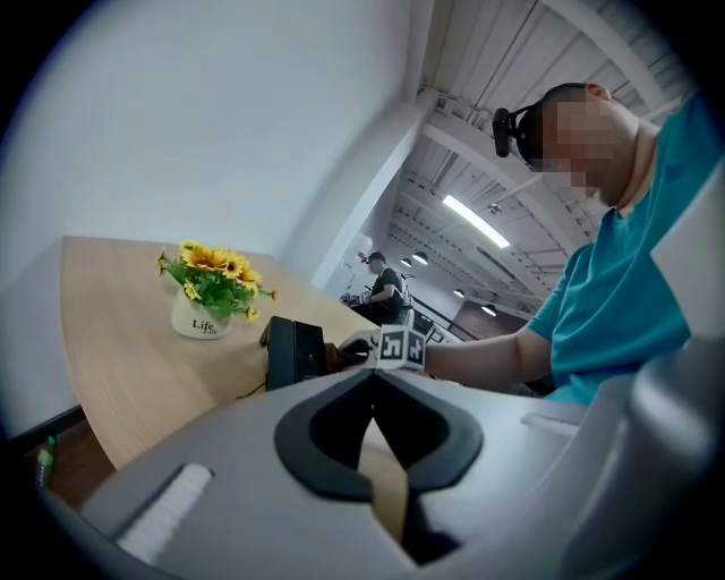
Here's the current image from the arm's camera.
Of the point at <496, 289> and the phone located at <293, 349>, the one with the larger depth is the point at <496, 289>.
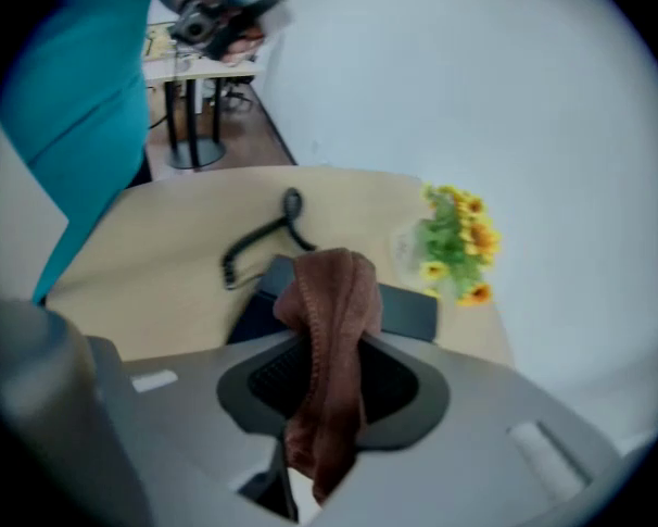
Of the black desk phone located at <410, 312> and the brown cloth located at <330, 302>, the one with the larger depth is the black desk phone.
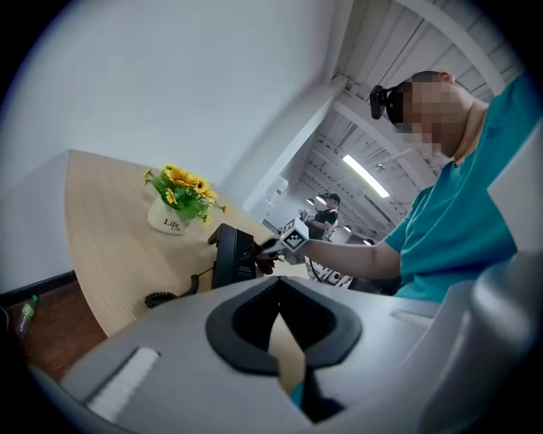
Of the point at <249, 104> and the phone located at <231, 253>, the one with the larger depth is the point at <249, 104>.
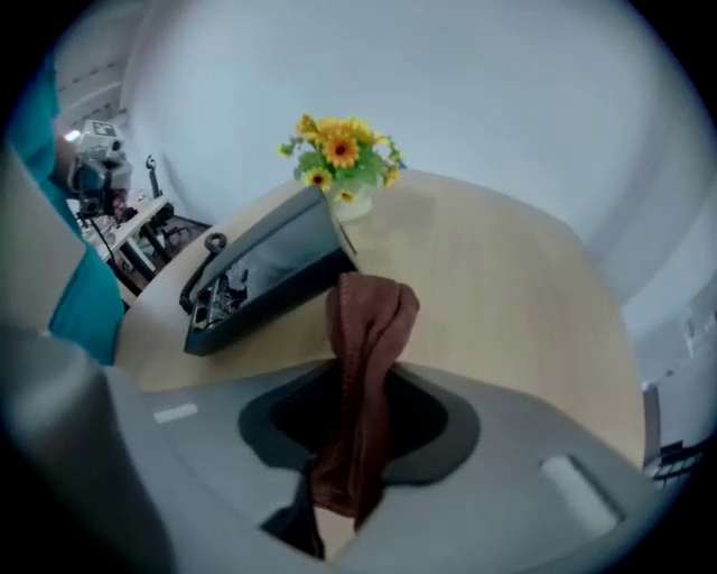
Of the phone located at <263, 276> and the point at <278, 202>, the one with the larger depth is the point at <278, 202>.
